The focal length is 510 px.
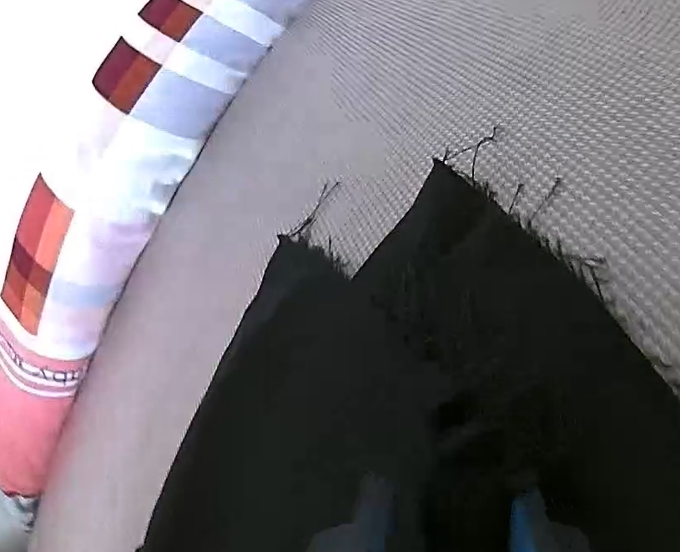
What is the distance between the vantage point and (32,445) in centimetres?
64.1

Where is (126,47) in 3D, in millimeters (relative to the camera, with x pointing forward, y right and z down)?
(437, -214, -224)

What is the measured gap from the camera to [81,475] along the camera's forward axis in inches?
17.86

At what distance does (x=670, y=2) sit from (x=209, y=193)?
0.339m

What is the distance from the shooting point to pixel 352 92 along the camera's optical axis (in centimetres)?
25.2

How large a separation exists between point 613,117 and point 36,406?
71.0 cm

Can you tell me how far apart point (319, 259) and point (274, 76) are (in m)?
0.258

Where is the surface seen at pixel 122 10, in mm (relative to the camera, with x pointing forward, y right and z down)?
(463, -242, -284)

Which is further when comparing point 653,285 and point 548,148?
point 548,148

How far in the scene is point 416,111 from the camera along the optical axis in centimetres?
19.4

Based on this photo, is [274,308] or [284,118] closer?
[274,308]

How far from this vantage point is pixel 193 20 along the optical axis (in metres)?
0.418

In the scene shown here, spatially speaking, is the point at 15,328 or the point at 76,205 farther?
the point at 15,328

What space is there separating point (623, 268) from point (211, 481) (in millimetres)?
165

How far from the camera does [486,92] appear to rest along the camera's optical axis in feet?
0.538

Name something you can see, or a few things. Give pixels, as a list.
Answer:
- frayed pant hems [451, 288]

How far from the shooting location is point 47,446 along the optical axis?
65.1 cm

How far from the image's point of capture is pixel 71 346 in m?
0.555
